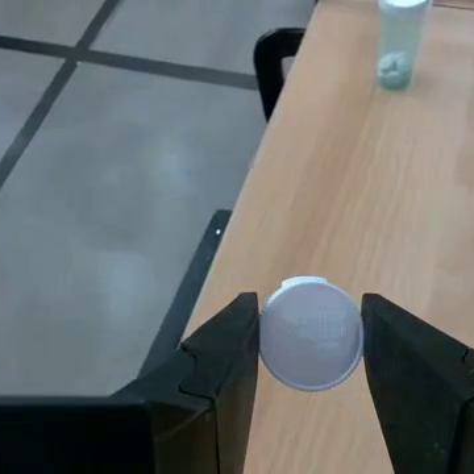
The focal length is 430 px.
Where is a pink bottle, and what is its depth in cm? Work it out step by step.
Position in the image: (311, 335)
Edges: (311, 277), (311, 391)
Size in pixels = 391 - 277 = 114 px
Physical size ≈ 2.7 cm
Depth = focal length × physical size / size in pixels = 430 × 2.7 / 114 = 10.2 cm
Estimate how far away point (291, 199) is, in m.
0.25
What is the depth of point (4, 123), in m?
1.71
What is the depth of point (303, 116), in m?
0.27
